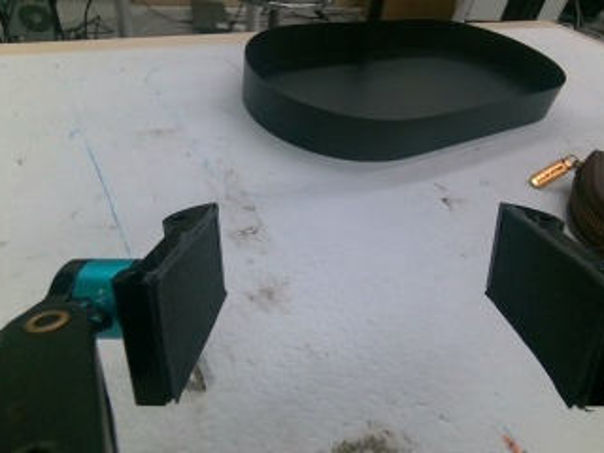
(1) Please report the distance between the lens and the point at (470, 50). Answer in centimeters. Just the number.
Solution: 41.8
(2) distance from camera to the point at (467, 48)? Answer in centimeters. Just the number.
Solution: 41.8
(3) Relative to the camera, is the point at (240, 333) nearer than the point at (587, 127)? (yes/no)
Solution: Yes
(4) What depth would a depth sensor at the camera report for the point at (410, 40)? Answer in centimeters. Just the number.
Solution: 40.3
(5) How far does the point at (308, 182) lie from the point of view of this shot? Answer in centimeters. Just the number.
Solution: 23.5
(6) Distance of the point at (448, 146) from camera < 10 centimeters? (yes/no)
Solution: No
